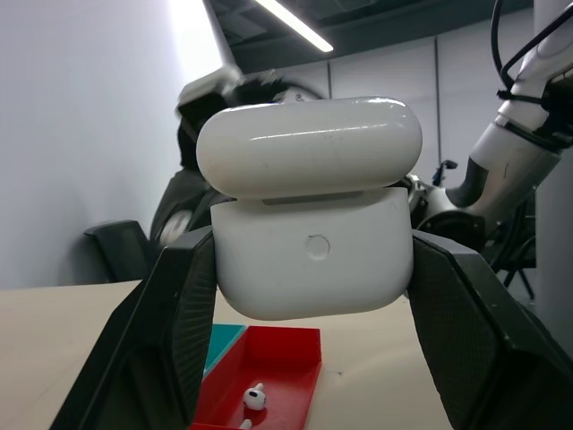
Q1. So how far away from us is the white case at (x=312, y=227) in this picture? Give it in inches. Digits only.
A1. 3.4

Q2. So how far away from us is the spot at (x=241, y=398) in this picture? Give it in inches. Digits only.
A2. 13.1

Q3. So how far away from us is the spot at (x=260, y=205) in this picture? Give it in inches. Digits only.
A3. 3.5

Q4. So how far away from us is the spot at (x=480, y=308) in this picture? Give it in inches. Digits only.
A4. 2.4

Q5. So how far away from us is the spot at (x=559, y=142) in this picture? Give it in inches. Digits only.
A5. 11.5

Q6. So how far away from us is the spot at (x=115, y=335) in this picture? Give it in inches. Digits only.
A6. 2.4

